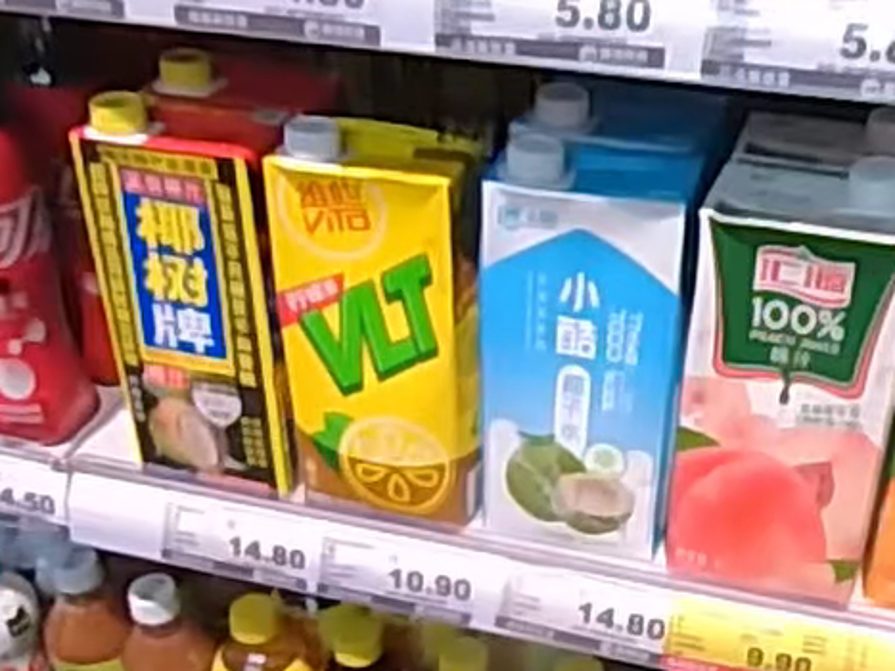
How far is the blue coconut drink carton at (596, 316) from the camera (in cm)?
62.5
